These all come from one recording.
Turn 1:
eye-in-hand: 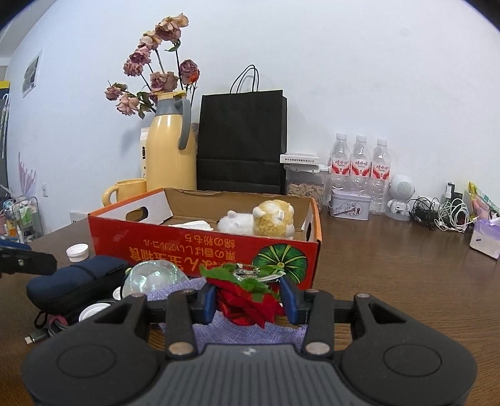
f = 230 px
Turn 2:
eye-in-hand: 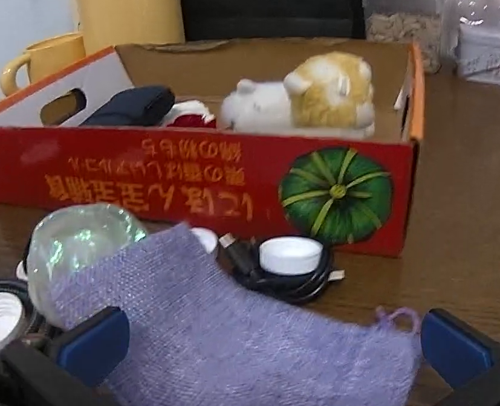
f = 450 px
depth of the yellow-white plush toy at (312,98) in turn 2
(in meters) 0.274
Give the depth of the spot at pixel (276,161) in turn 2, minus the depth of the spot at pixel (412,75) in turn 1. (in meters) -0.265
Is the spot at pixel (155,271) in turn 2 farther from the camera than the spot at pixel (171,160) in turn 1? No
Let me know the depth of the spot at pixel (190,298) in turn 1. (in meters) 0.097
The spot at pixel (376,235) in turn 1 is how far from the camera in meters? 0.461
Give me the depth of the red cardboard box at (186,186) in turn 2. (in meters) 0.254
